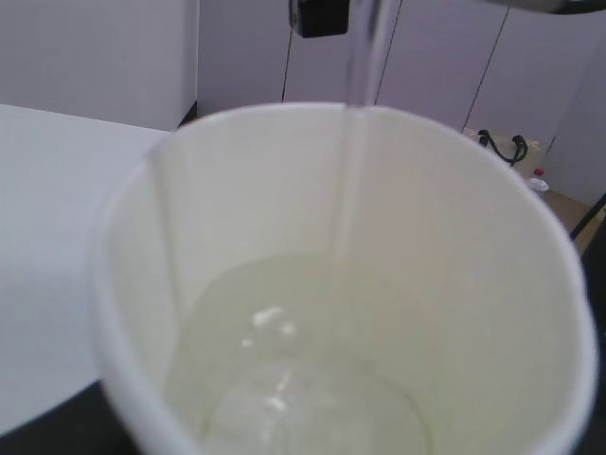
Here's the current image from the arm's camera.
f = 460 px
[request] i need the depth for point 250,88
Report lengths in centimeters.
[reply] 172.5 centimeters.
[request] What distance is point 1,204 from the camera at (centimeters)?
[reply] 33.0 centimeters.
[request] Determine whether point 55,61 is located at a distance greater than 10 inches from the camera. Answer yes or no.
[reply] Yes.
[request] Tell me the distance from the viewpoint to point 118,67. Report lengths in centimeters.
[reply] 101.7 centimeters.
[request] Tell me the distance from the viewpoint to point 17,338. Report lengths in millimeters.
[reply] 245 millimeters.
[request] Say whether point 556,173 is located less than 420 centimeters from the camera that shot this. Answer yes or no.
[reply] Yes.
